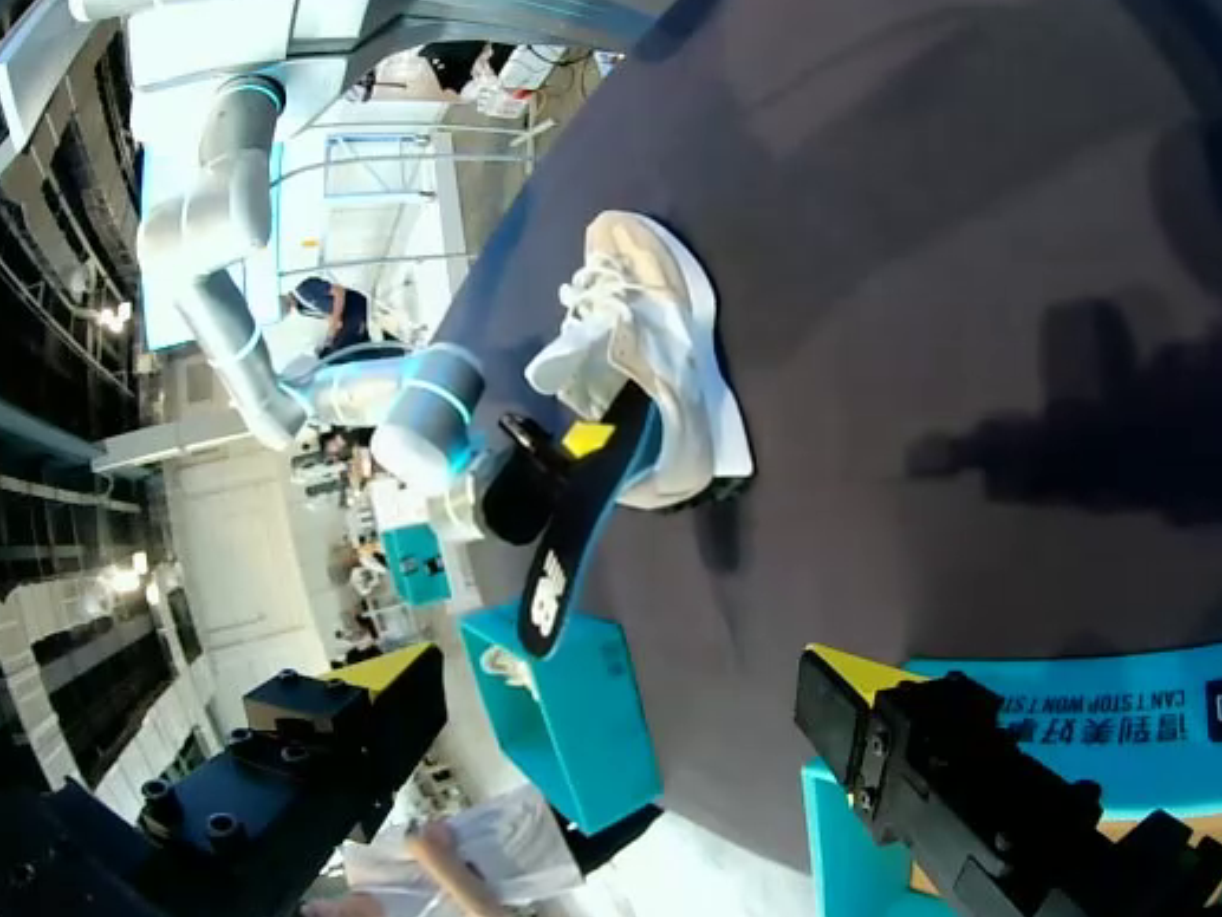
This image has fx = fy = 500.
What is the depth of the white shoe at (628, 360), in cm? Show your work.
Real size ≈ 15.3 cm
Edges: (532, 383), (711, 342)
Apparent size = sqrt((711 - 532)^2 + (383 - 342)^2) = 184 px
Depth = focal length * real size / apparent size = 500 * 15.3 / 184 = 41.6 cm
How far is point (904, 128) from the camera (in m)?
0.237
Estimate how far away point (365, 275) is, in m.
3.819
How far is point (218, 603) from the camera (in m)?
5.235
